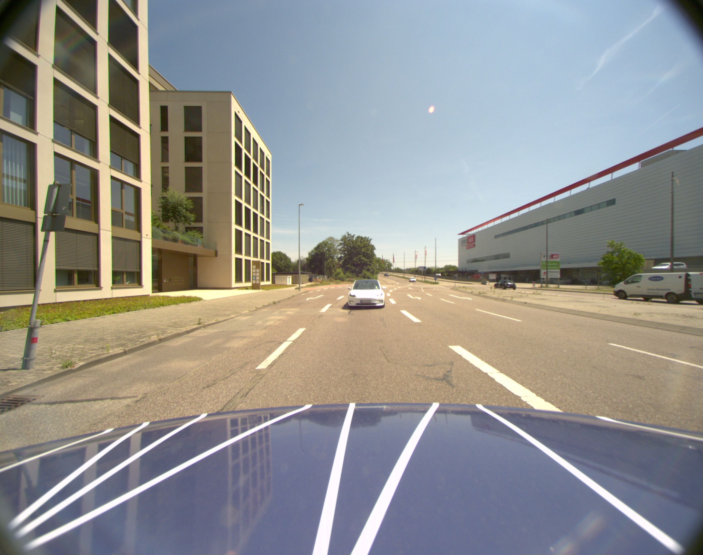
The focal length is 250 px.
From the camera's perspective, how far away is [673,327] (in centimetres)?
679

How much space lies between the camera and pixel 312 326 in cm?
877

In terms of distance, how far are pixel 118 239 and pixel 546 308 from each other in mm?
23538

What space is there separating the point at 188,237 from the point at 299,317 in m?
22.5

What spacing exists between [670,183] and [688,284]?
63867 millimetres

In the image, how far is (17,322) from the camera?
826 cm

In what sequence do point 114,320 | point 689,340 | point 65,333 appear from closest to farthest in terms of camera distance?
point 689,340, point 65,333, point 114,320

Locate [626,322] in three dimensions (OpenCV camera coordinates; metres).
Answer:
(8.62, 1.33, 7.78)

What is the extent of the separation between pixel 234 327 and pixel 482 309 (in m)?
11.0

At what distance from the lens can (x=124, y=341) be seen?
676cm

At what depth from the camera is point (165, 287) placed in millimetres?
23873

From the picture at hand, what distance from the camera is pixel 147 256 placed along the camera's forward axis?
55.4 feet

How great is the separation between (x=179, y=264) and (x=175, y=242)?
3.40 metres

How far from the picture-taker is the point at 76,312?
10.4 meters

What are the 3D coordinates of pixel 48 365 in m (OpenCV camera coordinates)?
(-5.54, 1.55, 4.49)

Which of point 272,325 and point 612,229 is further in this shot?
point 612,229

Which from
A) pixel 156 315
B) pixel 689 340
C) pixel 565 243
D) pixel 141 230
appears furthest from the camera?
pixel 565 243

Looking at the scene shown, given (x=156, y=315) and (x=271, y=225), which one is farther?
(x=271, y=225)

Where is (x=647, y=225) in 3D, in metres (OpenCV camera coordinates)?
(67.11, -12.43, 56.29)

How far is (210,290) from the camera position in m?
26.3

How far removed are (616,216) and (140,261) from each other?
95119mm

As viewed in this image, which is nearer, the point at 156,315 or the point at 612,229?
the point at 156,315

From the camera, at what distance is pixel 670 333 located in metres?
6.55
